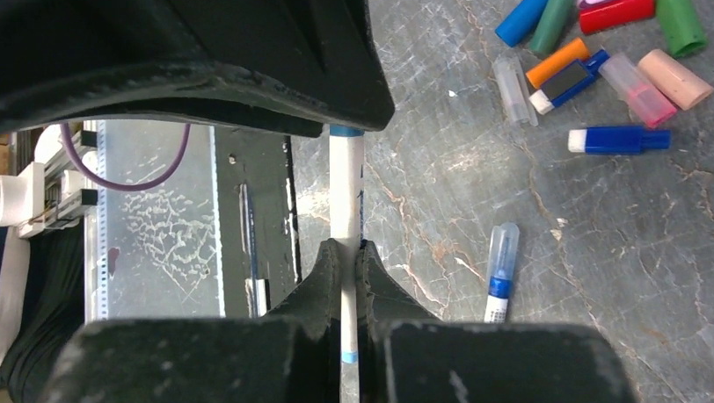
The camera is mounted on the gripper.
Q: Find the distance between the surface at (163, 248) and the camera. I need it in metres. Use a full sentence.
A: From the viewpoint of this photo, the surface at (163, 248) is 0.499 metres away.
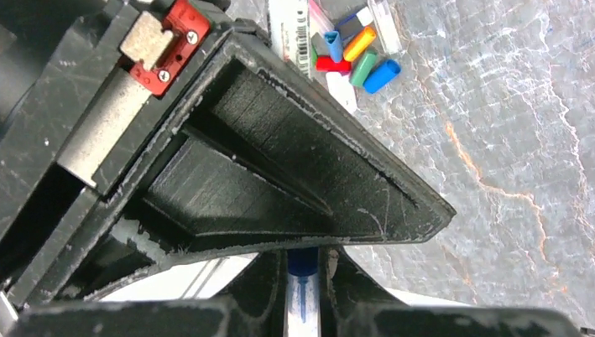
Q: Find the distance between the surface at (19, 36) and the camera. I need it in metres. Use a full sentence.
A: From the viewpoint of this photo, the surface at (19, 36) is 0.090 metres away.
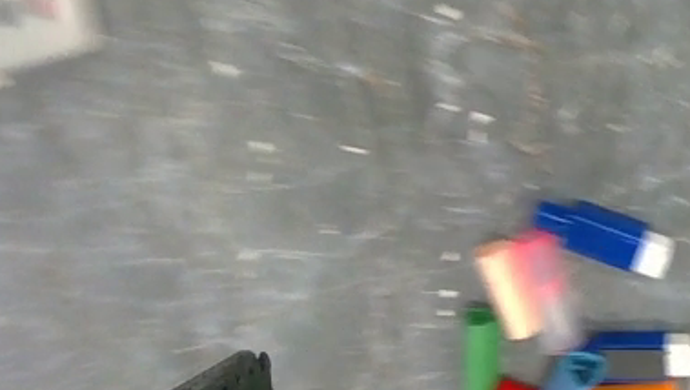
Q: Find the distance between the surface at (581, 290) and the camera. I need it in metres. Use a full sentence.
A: From the viewpoint of this photo, the surface at (581, 290) is 0.239 metres away.
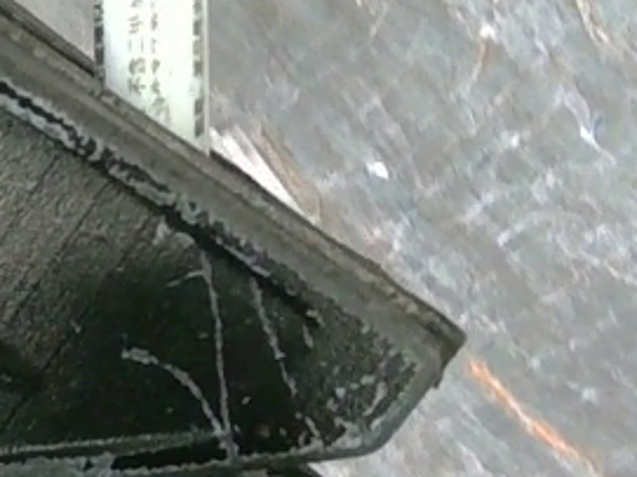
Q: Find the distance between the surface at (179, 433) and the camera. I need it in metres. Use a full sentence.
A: From the viewpoint of this photo, the surface at (179, 433) is 0.092 metres away.
